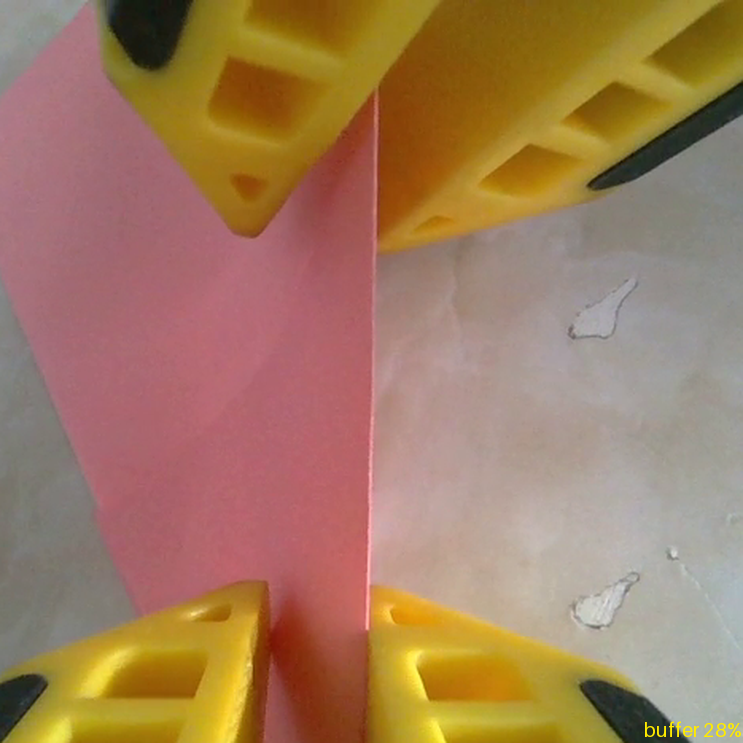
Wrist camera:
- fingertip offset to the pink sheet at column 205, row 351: left 0.8 inches, then up 1.0 inches, then forward 1.6 inches
